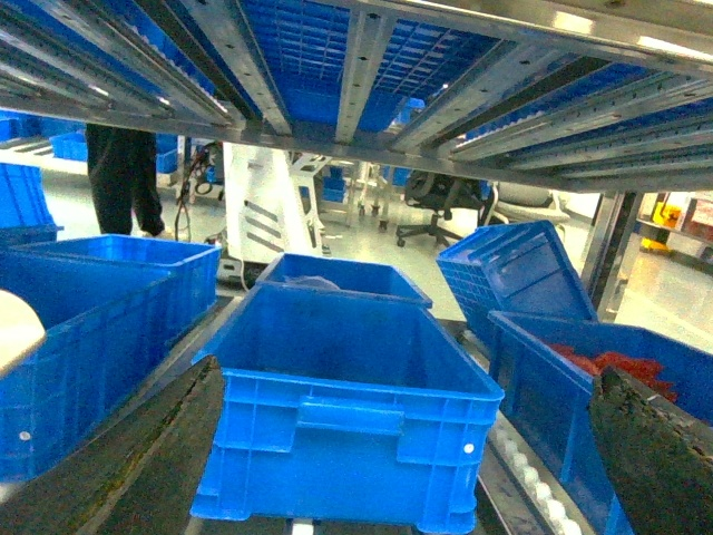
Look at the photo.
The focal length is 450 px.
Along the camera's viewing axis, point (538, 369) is 709 millimeters out.
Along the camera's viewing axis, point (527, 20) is 280 millimeters out.
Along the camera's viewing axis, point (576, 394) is 595 millimeters out.
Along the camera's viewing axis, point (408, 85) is 711 millimeters out.
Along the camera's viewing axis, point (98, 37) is 503 millimeters out.
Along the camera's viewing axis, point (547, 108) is 681 millimeters out.
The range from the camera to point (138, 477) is 70 millimeters.
